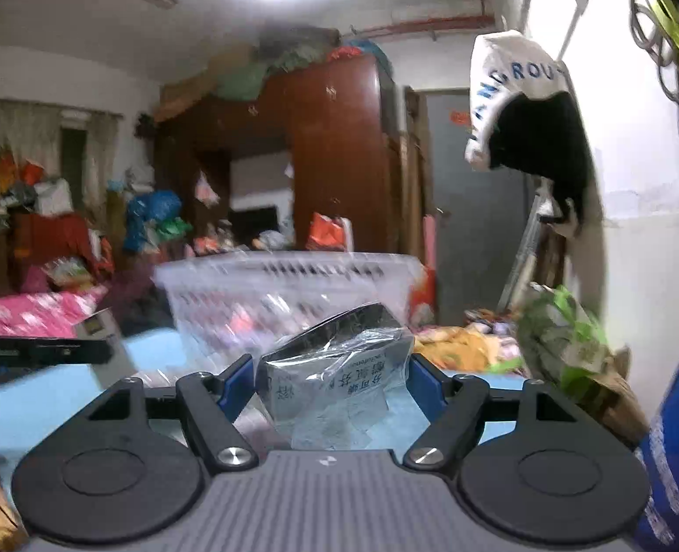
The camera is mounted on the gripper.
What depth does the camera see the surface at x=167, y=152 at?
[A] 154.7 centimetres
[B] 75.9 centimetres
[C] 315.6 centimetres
[C] 315.6 centimetres
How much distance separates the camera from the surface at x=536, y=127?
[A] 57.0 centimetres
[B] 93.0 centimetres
[B] 93.0 centimetres
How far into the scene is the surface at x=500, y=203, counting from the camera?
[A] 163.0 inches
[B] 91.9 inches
[B] 91.9 inches
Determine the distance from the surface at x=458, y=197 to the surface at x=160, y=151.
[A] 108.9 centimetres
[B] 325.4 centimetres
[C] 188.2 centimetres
[B] 325.4 centimetres
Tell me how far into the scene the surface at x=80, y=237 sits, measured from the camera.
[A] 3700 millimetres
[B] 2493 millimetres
[B] 2493 millimetres
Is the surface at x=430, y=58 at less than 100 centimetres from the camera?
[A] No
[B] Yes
[A] No
